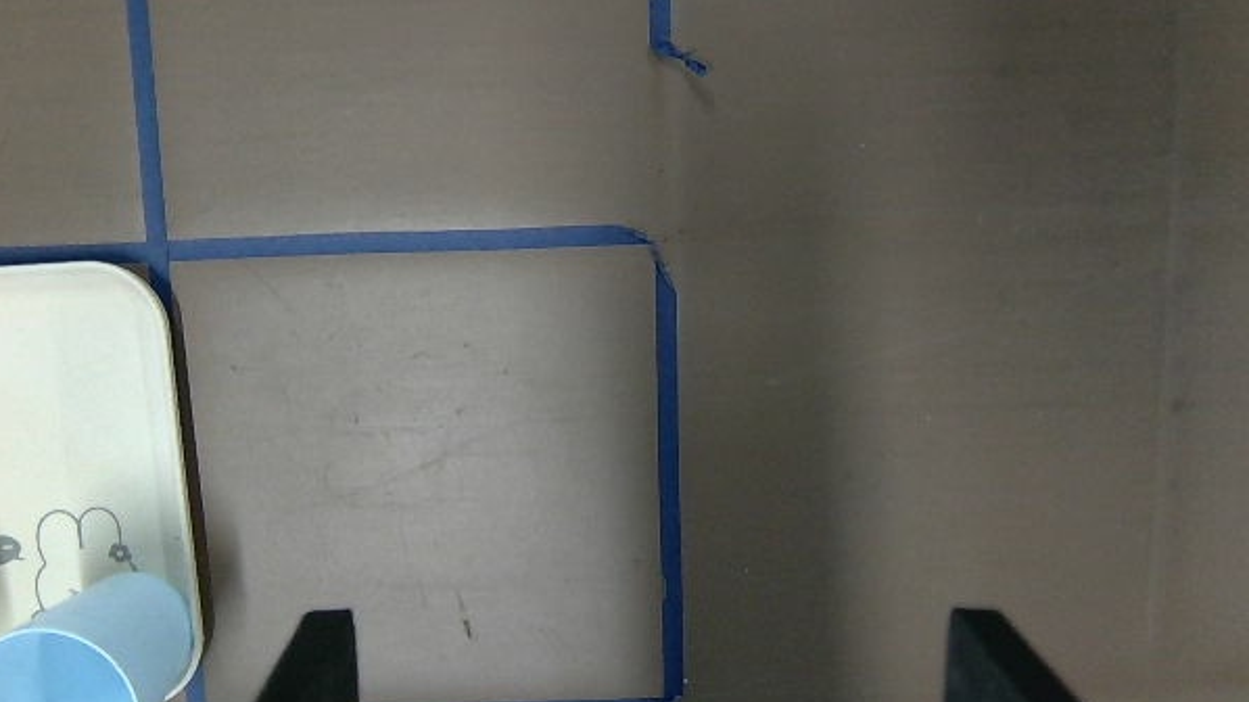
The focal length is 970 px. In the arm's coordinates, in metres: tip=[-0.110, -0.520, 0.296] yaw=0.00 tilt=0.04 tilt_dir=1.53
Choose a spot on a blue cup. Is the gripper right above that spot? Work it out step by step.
Blue cup: at (63, 694)
Going straight down, the gripper lands at: (616, 353)
Error right in the image ≈ -0.263 m
Error up in the image ≈ -0.152 m
Image right, in the arm's axes = (cos(yaw), sin(yaw)) = (cos(0.00), sin(0.00)) = (1.000, 0.000)
Image up, in the arm's axes = (-sin(yaw), cos(yaw)) = (0.000, 1.000)
Move = error right × image right + error up × image up = -0.263 × (1.000, 0.000) + (-0.152) × (0.000, 1.000) = (-0.263, -0.152) m
Goal = tip + move = (-0.110, -0.520) + (-0.263, -0.152) = (-0.373, -0.672) m
Distance to move = √((-0.263)² + (-0.152)²) = 0.304 m
Lined up (within 0.02 m)? 0.304 ≥ 0.02, so no
